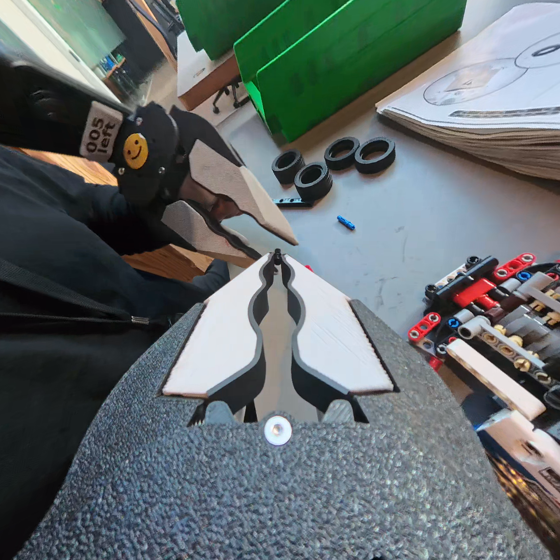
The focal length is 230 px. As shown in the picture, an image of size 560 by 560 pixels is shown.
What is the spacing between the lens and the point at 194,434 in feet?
0.166

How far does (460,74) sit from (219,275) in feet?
1.216

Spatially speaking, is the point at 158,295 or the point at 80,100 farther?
the point at 158,295

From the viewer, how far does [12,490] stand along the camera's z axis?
140 millimetres

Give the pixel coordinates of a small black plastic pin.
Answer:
(277, 254)

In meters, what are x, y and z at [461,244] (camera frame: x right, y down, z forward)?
(0.147, -0.029, 0.189)

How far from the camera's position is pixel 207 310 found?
0.091 m

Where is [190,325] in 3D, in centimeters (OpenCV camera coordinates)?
(-3.2, 1.6, 8.4)

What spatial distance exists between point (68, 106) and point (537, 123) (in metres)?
0.304

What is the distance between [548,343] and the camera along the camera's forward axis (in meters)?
0.117

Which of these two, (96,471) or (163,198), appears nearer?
(96,471)

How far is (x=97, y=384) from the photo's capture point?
193 millimetres

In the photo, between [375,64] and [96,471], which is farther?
[375,64]

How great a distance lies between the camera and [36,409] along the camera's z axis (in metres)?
0.159

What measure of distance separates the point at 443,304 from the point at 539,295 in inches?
1.71

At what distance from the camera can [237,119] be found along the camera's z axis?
52.5 cm

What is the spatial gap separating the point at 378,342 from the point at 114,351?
231 mm

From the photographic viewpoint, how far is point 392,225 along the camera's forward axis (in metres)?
0.226
